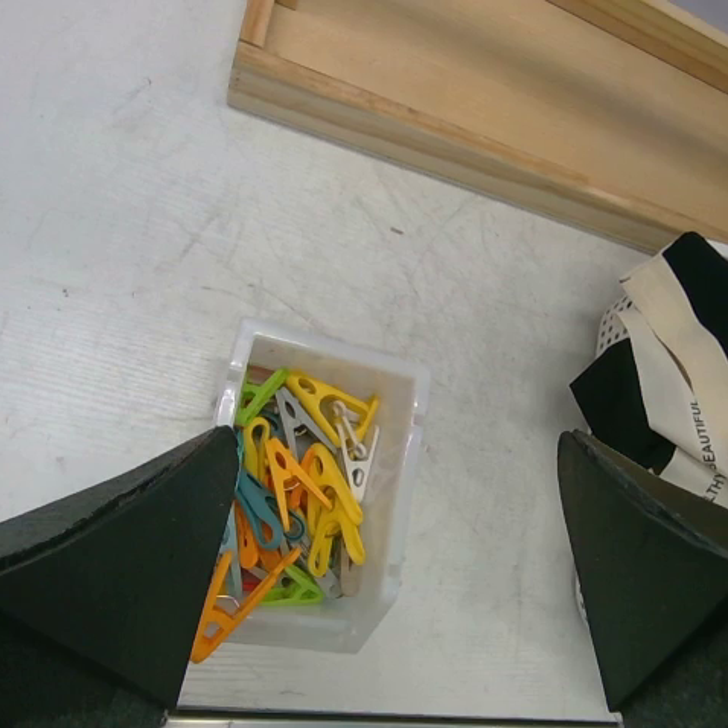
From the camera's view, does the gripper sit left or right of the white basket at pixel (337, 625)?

right

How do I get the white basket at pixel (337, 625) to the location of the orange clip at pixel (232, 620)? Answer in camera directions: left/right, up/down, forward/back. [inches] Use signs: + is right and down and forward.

[-2.0, -0.7, -1.4]

